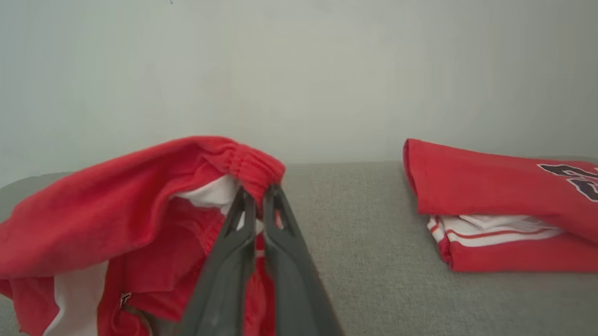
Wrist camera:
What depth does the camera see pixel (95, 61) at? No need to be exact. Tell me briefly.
52cm or so.
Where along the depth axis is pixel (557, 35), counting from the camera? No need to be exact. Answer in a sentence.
I'd say 43cm.
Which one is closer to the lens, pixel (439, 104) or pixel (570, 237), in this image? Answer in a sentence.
The nearer one is pixel (570, 237).
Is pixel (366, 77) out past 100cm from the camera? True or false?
False.
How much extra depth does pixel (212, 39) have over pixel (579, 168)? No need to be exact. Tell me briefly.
Around 14cm deeper.
